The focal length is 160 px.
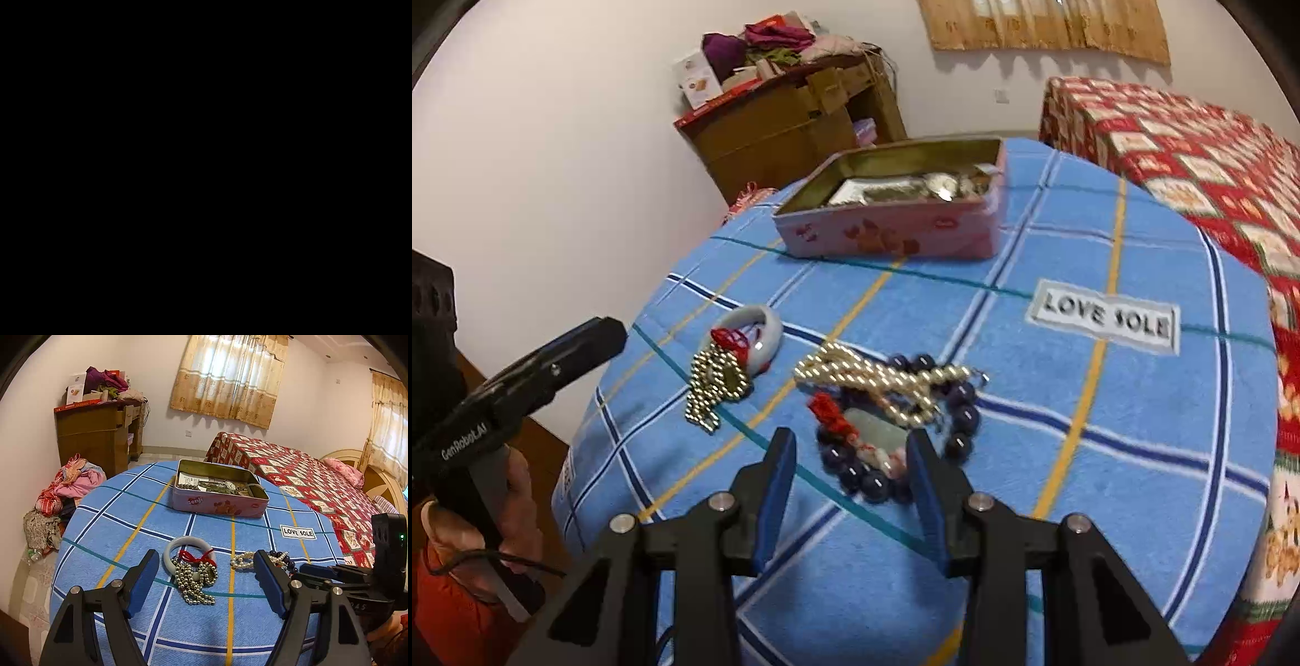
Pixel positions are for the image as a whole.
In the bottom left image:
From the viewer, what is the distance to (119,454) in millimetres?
1095

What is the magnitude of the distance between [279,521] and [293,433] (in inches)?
105.37

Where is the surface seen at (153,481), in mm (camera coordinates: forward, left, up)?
(360, 126, 71)

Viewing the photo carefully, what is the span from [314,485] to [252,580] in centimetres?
69.0

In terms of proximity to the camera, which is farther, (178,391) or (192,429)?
(192,429)

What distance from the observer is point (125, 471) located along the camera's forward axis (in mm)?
373

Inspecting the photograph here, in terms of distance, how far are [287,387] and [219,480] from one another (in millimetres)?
2583

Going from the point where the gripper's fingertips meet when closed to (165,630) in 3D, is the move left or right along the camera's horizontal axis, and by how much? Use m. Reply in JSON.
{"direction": "left", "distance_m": 0.041}

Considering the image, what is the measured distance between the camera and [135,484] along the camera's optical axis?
33.3 centimetres

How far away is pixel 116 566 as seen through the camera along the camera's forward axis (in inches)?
6.82

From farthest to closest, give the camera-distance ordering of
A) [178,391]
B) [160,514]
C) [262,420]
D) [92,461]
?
[262,420]
[178,391]
[92,461]
[160,514]

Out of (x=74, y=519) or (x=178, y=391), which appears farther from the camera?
(x=178, y=391)

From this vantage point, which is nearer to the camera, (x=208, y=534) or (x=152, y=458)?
(x=208, y=534)

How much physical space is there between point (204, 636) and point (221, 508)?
0.766 ft

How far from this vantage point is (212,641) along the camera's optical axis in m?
0.12

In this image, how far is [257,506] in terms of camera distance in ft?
1.04

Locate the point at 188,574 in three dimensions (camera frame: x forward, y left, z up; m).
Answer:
(0.179, 0.021, -0.079)

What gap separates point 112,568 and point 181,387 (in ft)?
7.27

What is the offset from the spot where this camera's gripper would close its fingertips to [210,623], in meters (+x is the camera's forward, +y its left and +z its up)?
(0.013, -0.005, -0.092)

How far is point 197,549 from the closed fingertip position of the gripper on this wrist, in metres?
0.11

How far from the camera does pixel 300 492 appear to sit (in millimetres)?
532

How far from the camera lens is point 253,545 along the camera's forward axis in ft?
0.87

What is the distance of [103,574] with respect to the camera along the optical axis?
0.16m

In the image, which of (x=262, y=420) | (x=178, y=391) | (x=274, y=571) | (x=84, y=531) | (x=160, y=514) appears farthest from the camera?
(x=262, y=420)

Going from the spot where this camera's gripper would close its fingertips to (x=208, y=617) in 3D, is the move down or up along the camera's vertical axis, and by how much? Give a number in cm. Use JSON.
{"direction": "down", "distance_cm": 8.8}

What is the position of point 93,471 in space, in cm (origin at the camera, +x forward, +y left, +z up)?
(90.6, 82.2, 28.9)

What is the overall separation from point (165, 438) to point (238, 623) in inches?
92.69
